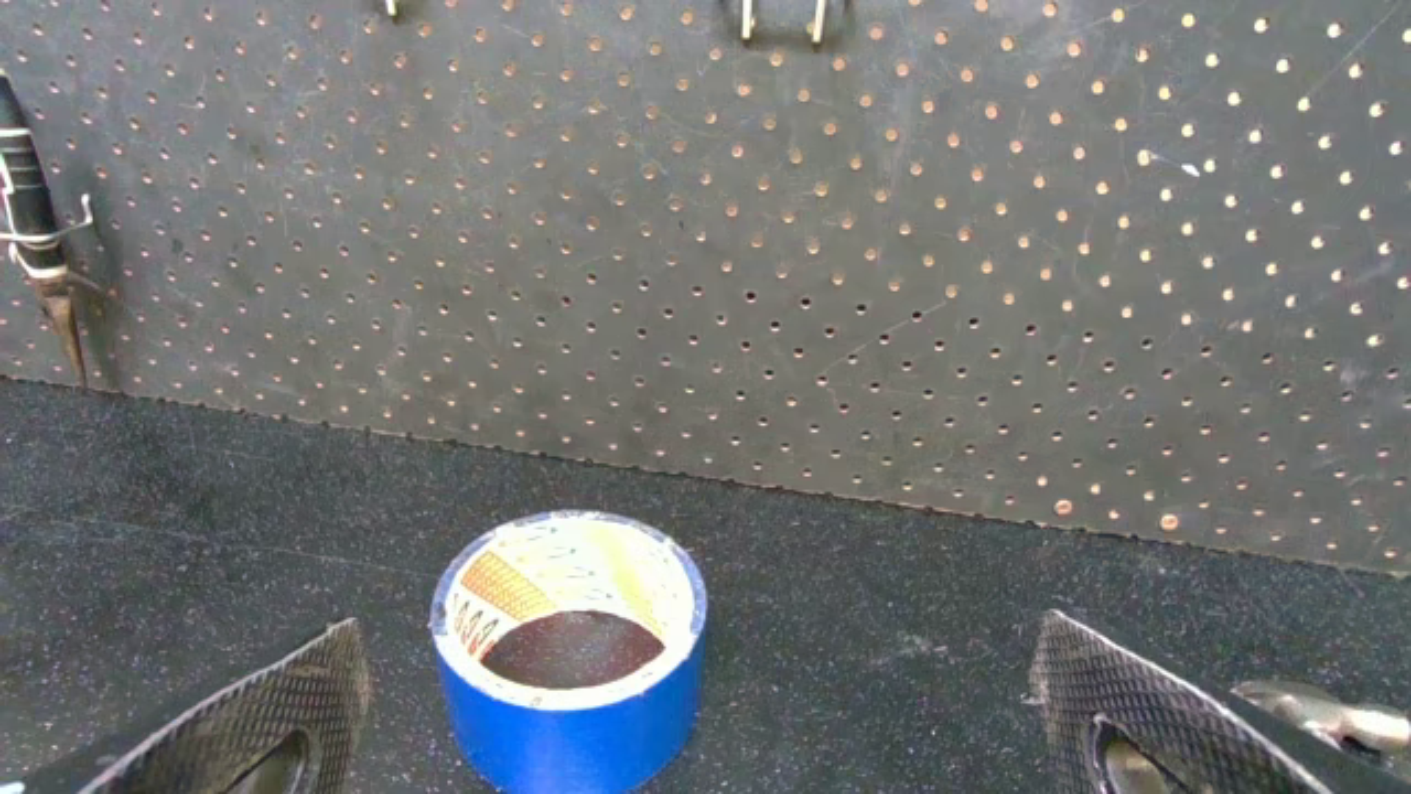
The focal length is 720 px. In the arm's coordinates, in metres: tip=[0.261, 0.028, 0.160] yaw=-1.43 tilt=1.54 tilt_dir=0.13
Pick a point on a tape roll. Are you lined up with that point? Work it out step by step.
Tape roll: pixel (569, 706)
Spot straight below the gripper: below the picture
Gap right in the picture ≈ -0.031 m
Gap up in the picture ≈ 0.063 m
Picture right, in the arm's axes = (cos(yaw), sin(yaw)) = (cos(-1.43), sin(-1.43)) = (0.140, -0.990)
Picture up, in the arm's axes = (-sin(yaw), cos(yaw)) = (0.990, 0.140)
Move = gap right × picture right + gap up × picture up = -0.031 × (0.140, -0.990) + 0.063 × (0.990, 0.140) = (0.058, 0.040) m
Goal = tip + move = (0.261, 0.028) + (0.058, 0.040) = (0.319, 0.068) m
Length of the move = √(0.058² + 0.040²) = 0.070 m
Lined up (within 0.02 m)? 0.070 ≥ 0.02, so no
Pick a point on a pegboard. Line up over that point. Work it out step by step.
Pegboard: pixel (962, 263)
Spot straight below the gripper: below the picture
Gap right in the picture ≈ 0.114 m
Gap up in the picture ≈ 0.239 m
Picture right, in the arm's axes = (cos(yaw), sin(yaw)) = (cos(-1.43), sin(-1.43)) = (0.140, -0.990)
Picture up, in the arm's axes = (-sin(yaw), cos(yaw)) = (0.990, 0.140)
Move = gap right × picture right + gap up × picture up = 0.114 × (0.140, -0.990) + 0.239 × (0.990, 0.140) = (0.253, -0.079) m
Goal = tip + move = (0.261, 0.028) + (0.253, -0.079) = (0.514, -0.051) m
Length of the move = √(0.253² + (-0.079)²) = 0.265 m
Lined up already (within 0.02 m)? 0.265 ≥ 0.02, so no
